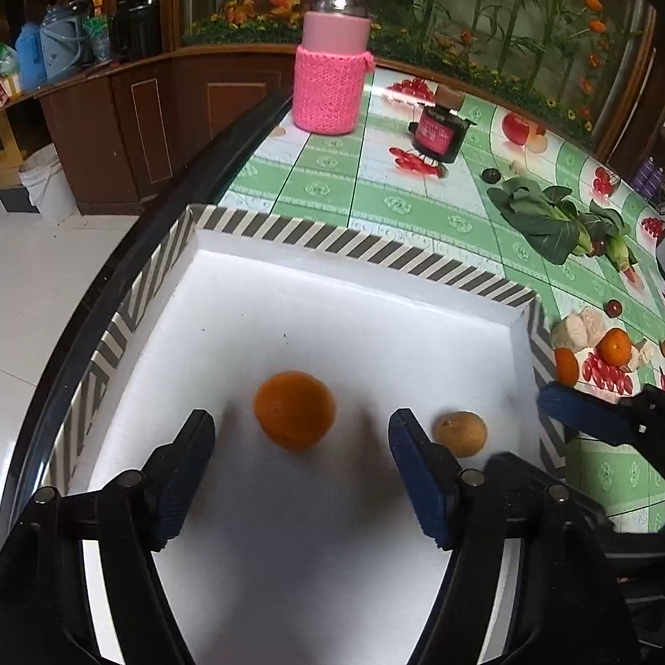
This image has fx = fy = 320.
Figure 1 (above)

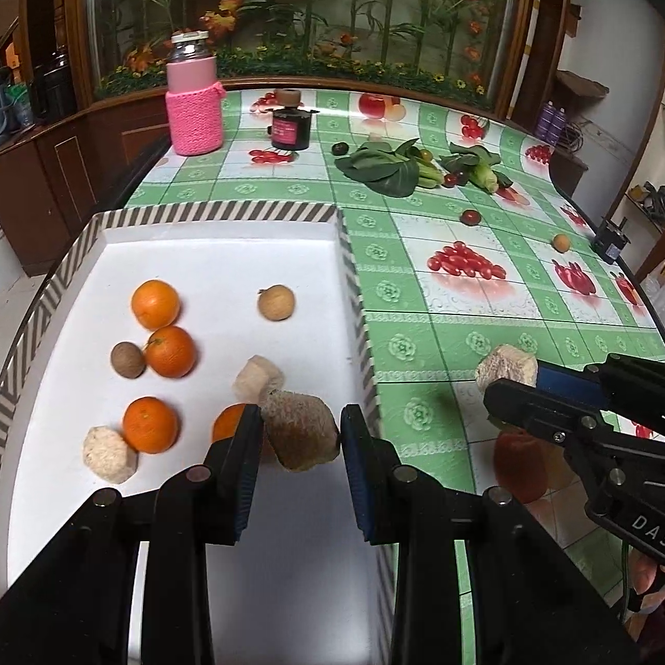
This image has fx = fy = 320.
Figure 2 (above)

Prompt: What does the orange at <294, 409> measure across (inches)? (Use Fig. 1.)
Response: 1.3

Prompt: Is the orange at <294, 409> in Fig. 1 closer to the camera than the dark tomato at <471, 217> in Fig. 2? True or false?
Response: True

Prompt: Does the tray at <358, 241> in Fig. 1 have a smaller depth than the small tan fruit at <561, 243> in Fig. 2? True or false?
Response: True

